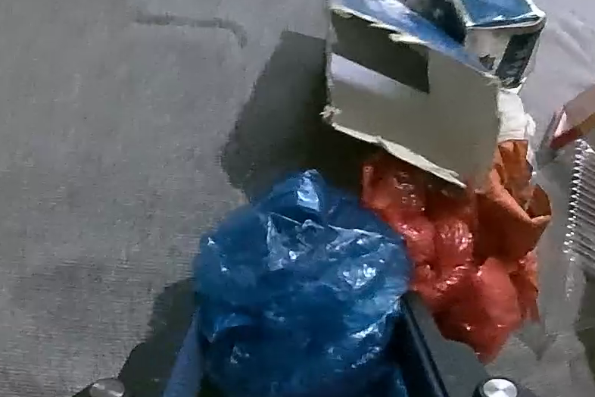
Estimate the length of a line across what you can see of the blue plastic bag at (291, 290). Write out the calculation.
True size ≈ 5.4 cm
Opposite edges: (231, 215), (368, 386)
Size in the image = sqrt((368 - 231)^2 + (386 - 215)^2) = 219 px
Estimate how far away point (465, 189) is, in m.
0.140
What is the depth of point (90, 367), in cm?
13.4
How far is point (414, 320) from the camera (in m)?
0.101
